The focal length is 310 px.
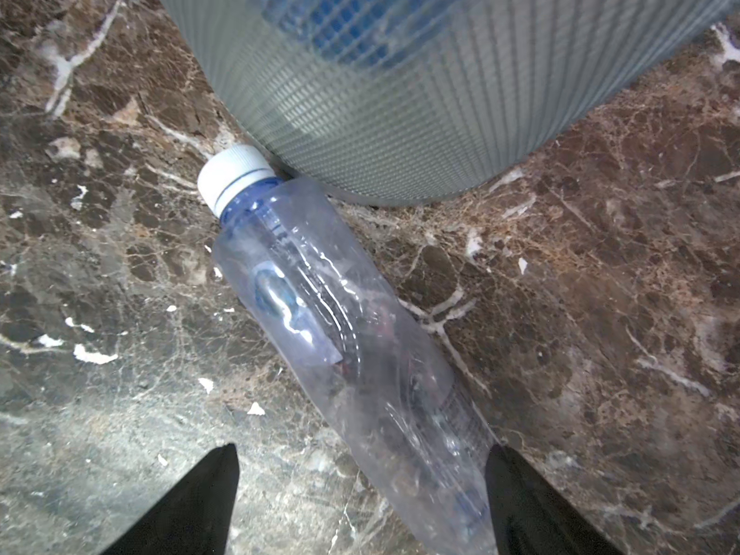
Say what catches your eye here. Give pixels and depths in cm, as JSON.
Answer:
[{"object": "white cap", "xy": [234, 177], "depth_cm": 12.5}]

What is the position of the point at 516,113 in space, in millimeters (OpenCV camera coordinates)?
(45, -47, 99)

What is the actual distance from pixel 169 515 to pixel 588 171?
240 mm

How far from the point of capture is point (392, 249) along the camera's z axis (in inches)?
6.86

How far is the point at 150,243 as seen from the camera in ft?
0.525

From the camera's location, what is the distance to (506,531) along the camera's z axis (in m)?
0.080

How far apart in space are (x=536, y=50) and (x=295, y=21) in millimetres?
56

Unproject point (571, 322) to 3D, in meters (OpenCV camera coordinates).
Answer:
(0.115, 0.024, 0.181)

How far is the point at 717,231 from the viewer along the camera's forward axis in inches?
7.75

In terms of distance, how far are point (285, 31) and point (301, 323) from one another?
8.2cm

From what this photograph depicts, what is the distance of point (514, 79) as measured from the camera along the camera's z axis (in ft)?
0.277

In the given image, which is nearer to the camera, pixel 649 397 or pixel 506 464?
pixel 506 464

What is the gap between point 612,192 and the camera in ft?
0.631

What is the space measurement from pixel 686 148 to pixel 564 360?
14.7 centimetres

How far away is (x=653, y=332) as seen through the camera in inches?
7.33

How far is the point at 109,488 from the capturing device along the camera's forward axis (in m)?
0.146

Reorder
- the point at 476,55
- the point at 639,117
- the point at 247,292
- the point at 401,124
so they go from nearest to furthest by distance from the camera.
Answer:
the point at 476,55, the point at 401,124, the point at 247,292, the point at 639,117

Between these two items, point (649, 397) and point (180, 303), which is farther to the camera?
point (649, 397)
